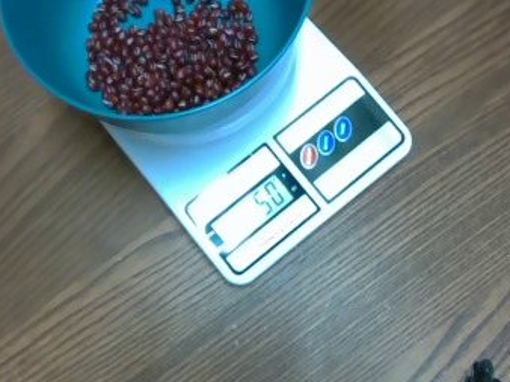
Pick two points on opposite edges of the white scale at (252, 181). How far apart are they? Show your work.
Actual size ≈ 15.0 cm
Edge pixels: (171, 208), (352, 64)
Size in the image = √((352 - 171)² + (208 - 64)²) = 231 px
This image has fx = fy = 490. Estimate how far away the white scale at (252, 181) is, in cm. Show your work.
Depth = focal length × actual size / size in the image = 490 × 15.0 / 231 = 31.8 cm
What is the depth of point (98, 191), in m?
0.336
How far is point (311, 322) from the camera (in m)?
0.310
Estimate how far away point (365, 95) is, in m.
0.317
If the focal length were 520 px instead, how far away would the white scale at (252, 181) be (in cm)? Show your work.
Depth = focal length × actual size / size in the image = 520 × 15.0 / 231 = 33.8 cm
